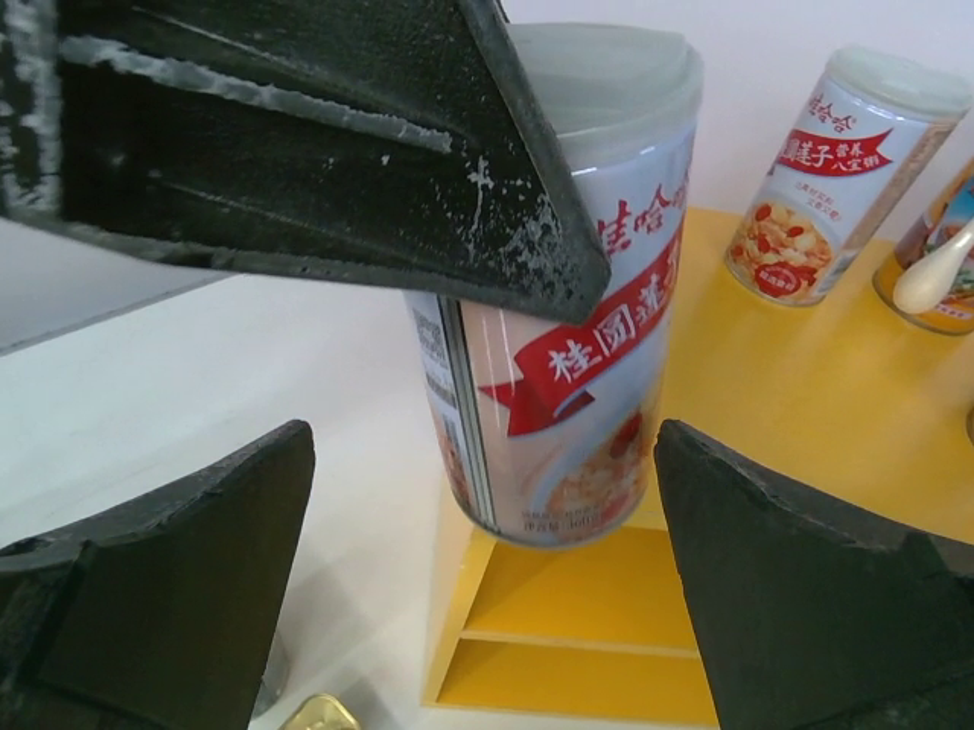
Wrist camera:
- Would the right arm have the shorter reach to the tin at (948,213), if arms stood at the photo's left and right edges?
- Yes
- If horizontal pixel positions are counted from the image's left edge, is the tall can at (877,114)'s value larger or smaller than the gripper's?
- Larger
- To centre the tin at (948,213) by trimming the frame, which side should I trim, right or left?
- Left
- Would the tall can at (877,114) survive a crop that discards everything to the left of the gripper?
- Yes
